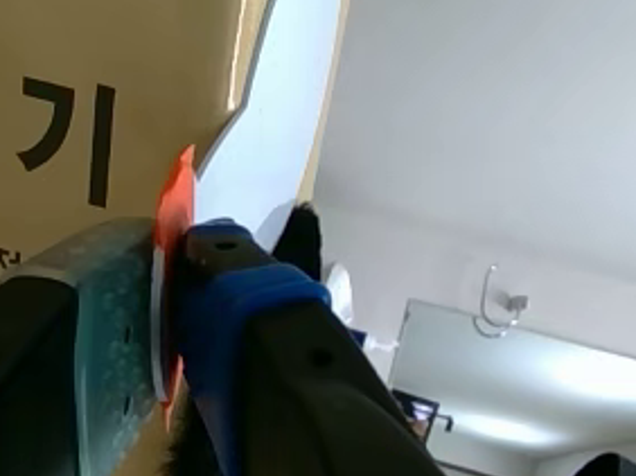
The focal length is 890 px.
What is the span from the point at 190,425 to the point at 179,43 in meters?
0.066

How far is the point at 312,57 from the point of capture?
0.550 ft

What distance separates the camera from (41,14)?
0.126m

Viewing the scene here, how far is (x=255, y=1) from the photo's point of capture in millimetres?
128

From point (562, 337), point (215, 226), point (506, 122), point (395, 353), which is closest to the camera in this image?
point (215, 226)

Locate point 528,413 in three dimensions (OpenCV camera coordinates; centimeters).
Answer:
(71.0, 59.5, 304.8)

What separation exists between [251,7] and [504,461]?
11.010 ft

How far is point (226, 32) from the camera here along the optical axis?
0.123m

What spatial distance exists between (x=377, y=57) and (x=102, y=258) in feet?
5.742

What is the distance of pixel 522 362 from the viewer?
2.688 meters

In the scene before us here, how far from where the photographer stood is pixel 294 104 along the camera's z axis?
0.527 feet

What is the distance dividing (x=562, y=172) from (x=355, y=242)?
776mm

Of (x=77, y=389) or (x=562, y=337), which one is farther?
(x=562, y=337)

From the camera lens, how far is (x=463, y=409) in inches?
126.55

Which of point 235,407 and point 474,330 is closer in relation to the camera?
point 235,407

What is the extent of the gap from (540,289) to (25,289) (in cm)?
253.9

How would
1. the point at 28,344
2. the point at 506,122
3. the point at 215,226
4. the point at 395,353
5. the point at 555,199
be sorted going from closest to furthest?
the point at 28,344, the point at 215,226, the point at 506,122, the point at 555,199, the point at 395,353

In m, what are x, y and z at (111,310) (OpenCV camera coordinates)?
(-0.025, 0.009, 0.104)

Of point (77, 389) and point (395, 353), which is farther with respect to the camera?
point (395, 353)

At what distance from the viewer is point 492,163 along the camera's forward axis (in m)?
2.089

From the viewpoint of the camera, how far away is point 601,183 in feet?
6.594

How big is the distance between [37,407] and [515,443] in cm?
335.0

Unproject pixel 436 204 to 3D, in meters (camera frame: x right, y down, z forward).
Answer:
(0.314, -0.092, 2.403)
